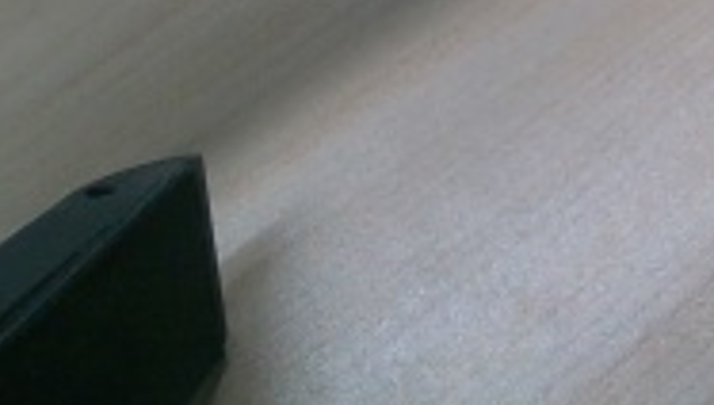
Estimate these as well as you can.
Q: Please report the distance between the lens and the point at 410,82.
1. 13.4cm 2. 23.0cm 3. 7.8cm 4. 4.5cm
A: 1
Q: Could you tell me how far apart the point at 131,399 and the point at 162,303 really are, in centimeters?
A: 0.9cm
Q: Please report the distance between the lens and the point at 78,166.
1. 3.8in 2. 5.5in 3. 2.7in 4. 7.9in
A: 2
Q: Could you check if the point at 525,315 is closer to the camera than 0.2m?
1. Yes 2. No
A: 1
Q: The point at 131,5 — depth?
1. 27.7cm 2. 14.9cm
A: 2
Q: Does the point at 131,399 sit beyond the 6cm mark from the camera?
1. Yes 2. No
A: 1
